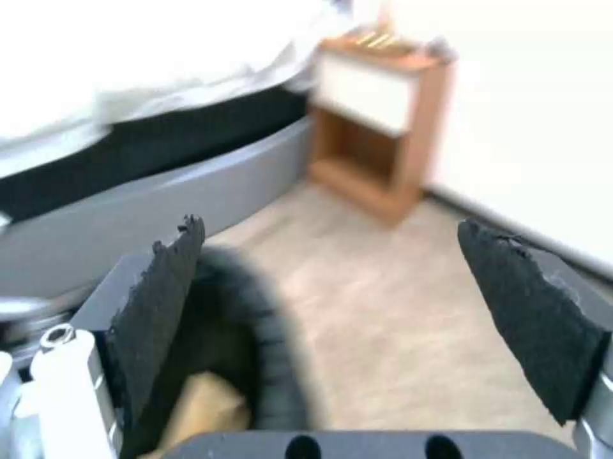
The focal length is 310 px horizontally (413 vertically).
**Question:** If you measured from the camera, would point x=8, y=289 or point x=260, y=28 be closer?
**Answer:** Point x=8, y=289 is closer.

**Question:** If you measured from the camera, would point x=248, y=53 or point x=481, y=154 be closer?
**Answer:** Point x=248, y=53 is closer.

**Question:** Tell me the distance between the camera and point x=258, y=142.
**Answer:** The camera is 1071 mm from point x=258, y=142.

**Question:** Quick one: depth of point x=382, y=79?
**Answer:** Approximately 976 mm.

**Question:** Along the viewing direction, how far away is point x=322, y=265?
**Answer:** Maybe 964 mm.

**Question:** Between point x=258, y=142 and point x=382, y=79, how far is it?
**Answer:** Straight line: 433 mm.

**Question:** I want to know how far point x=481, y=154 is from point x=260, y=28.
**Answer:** Estimated: 851 mm.

